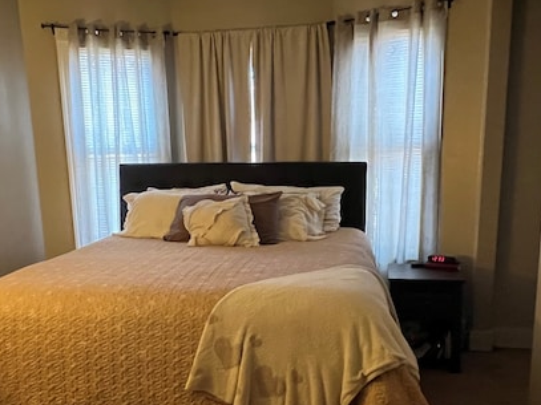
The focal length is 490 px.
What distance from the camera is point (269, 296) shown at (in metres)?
1.89

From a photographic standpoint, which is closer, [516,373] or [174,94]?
[516,373]

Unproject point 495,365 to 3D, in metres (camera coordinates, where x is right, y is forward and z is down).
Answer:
(1.43, 3.07, 1.04)

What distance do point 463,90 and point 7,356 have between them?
10.1ft

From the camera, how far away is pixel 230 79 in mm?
3944

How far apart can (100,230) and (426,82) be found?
271 cm

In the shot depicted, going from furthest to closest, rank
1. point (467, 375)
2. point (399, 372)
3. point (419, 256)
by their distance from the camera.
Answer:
point (419, 256) > point (467, 375) > point (399, 372)

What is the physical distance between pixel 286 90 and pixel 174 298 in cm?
234

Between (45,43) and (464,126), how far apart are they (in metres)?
3.13

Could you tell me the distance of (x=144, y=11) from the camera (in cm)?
398

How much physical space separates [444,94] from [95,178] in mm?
2693

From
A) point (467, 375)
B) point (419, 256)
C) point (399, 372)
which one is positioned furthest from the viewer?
point (419, 256)

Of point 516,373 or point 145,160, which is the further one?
point 145,160

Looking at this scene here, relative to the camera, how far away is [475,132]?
3328 millimetres

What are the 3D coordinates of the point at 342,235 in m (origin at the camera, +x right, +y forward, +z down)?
(0.47, 3.19, 0.22)

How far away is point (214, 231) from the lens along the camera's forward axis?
2.94m

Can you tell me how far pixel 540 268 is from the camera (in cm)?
214

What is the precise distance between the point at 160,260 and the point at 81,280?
46 cm

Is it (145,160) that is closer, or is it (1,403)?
(1,403)

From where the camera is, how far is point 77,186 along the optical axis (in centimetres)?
387

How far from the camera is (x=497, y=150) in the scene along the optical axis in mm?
3206

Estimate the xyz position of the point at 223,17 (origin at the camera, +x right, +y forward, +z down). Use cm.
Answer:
(-37, 398, -145)

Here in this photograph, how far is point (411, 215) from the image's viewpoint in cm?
355
